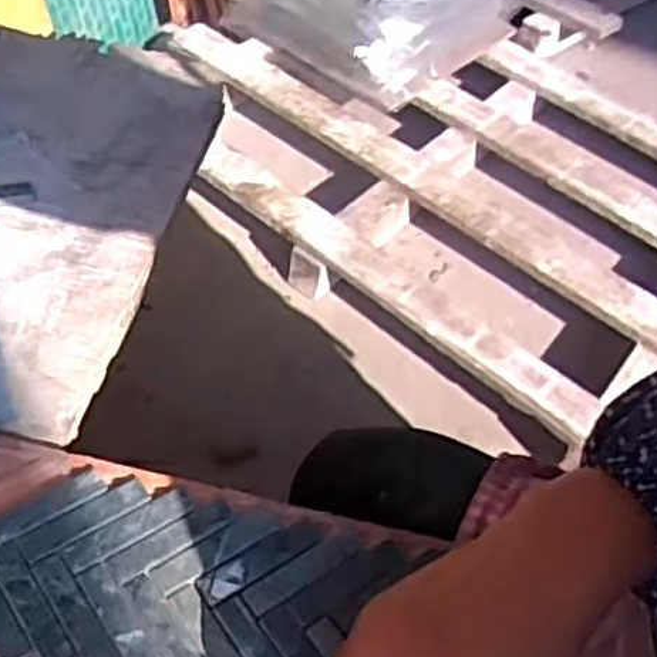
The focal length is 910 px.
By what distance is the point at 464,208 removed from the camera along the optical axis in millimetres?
1152

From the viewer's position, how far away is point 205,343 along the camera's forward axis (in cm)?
108.2

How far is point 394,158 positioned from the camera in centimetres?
120.7

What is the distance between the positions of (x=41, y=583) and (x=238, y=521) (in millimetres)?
92

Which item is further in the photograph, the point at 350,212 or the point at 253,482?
the point at 350,212

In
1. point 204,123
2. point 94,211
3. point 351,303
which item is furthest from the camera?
point 351,303

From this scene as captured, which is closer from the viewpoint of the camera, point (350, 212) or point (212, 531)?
point (212, 531)

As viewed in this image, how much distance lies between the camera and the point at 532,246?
3.682ft

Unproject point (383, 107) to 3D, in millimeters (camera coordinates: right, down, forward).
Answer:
(76, -320, 1318)

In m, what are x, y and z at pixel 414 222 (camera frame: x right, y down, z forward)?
(0.110, -0.141, 1.213)

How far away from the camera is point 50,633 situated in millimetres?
371

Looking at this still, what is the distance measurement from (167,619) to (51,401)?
12.7 cm

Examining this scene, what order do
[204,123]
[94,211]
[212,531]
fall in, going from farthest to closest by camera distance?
[204,123] > [94,211] > [212,531]

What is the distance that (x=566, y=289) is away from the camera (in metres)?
1.093

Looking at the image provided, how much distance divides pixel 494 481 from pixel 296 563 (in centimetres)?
12.5

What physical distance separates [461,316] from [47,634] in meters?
0.732

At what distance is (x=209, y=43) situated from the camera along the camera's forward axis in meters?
1.328

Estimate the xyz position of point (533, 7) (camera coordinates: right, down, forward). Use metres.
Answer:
(0.325, -0.515, 1.482)

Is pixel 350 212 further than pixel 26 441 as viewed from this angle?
Yes

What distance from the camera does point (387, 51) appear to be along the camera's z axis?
1.227 metres

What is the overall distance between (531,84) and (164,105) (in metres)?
0.917

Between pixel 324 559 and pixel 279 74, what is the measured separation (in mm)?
1019

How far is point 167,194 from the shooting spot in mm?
546
